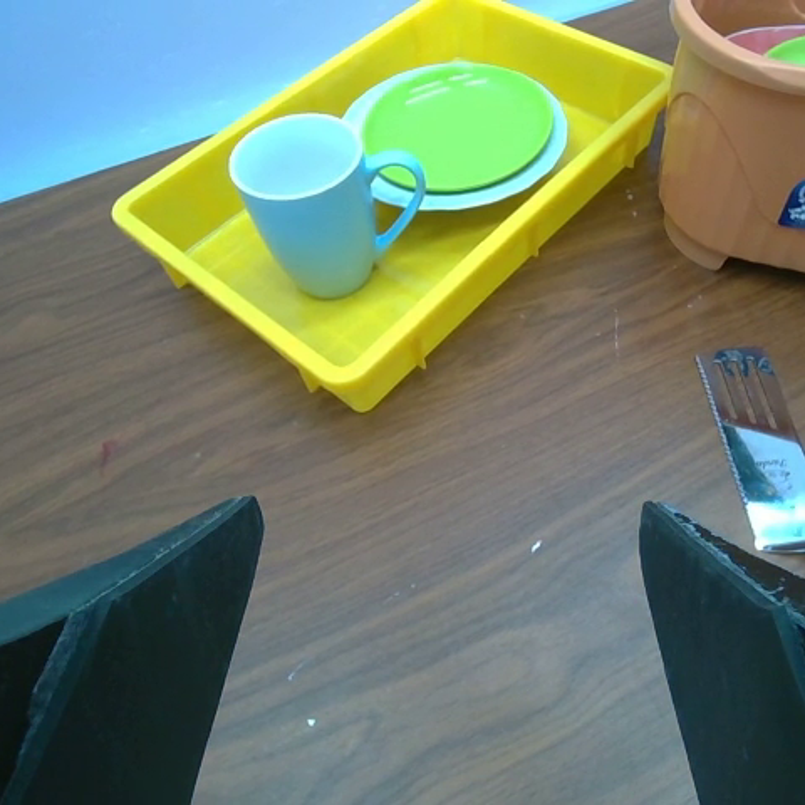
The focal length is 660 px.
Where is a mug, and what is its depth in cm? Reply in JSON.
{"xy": [302, 175], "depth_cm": 42.4}
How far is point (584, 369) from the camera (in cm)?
43.6
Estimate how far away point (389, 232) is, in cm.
45.8
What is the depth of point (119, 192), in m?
0.554
